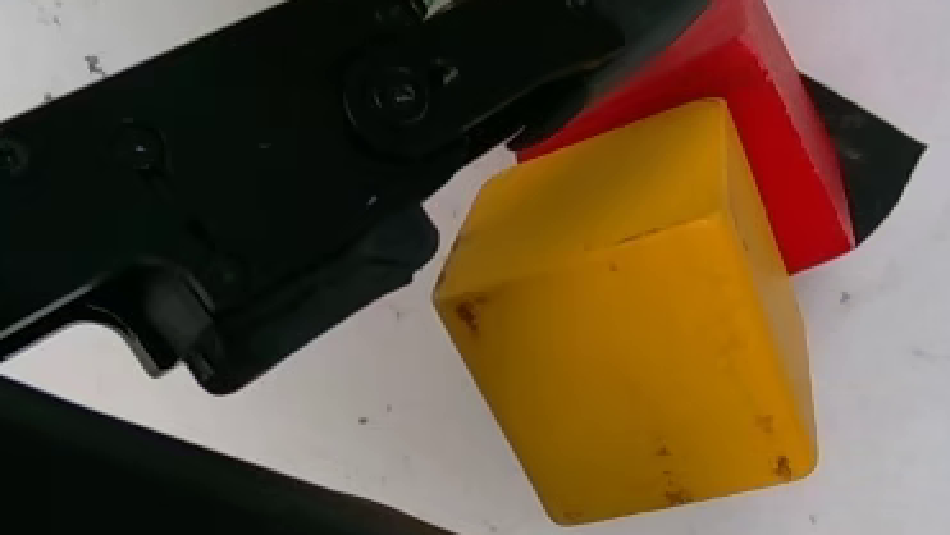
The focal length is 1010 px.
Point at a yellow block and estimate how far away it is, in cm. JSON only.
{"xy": [613, 295], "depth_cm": 14.5}
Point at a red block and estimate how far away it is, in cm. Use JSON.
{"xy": [733, 57], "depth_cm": 17.0}
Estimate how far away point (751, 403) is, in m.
0.151
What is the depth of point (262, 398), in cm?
29.7
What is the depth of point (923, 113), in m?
0.218
